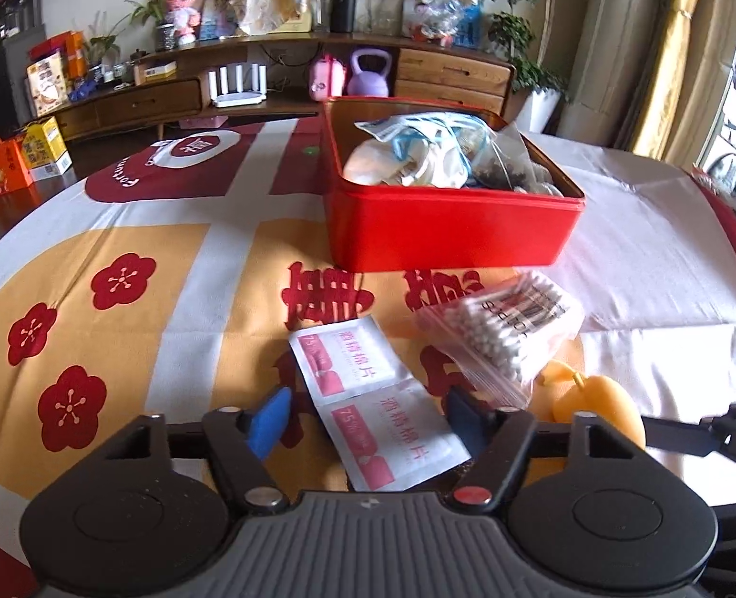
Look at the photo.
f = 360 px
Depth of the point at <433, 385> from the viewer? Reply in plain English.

The camera is separated from the point at <433, 385> by 17.2 cm.

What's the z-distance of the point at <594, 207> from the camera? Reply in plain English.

From the lens, the point at <594, 207> is about 33.5 cm away.

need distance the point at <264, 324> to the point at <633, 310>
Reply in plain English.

The distance of the point at <264, 324> from the point at <633, 310> is about 27.1 cm.

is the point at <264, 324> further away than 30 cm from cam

No.

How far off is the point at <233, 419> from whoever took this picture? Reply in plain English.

The point at <233, 419> sits 9.5 cm from the camera.

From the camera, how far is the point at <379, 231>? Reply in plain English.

From the viewpoint of this photo, the point at <379, 231> is 20.2 cm away.

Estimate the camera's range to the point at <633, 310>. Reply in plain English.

In camera coordinates, the point at <633, 310> has a depth of 22.8 cm.

